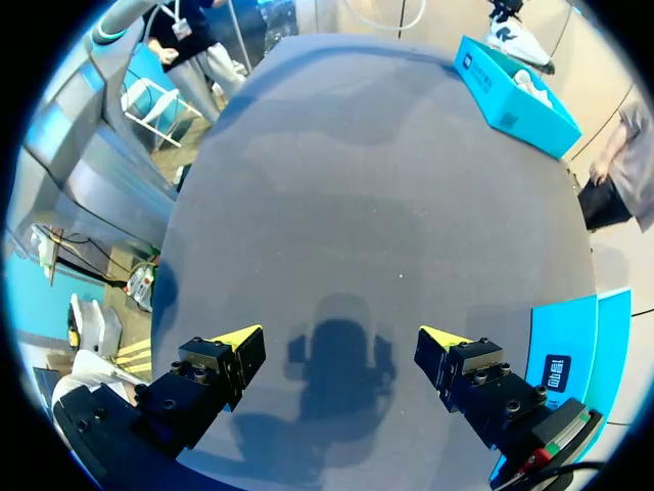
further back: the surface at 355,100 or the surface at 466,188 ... The surface at 355,100.
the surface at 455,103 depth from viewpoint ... 14.8 inches.
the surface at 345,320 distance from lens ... 10.0 inches.
